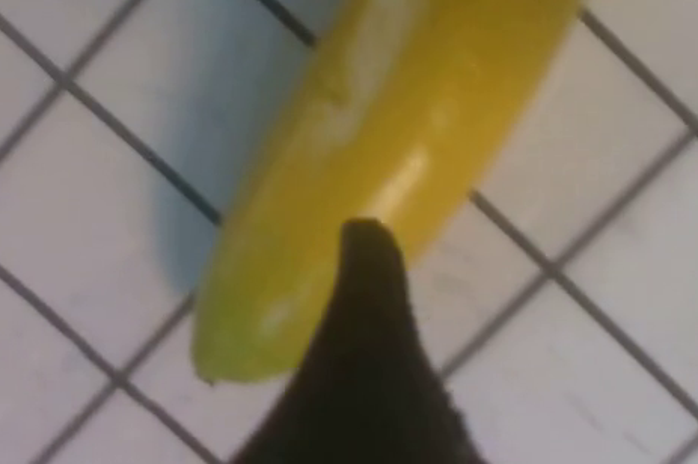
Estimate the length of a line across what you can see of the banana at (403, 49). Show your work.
True span ≈ 3.8 cm
Endpoints: (337, 22), (526, 101)
Span in pixels = √((526 − 337)² + (101 − 22)²) = 205 px
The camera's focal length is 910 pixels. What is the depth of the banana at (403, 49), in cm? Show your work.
Depth = focal length × true span / span in pixels = 910 × 3.8 / 205 = 16.9 cm
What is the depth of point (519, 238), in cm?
19.7
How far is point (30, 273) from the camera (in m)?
0.20
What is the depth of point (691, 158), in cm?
19.4
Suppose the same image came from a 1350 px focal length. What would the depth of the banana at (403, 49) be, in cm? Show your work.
Depth = focal length × true span / span in pixels = 1350 × 3.8 / 205 = 25.0 cm
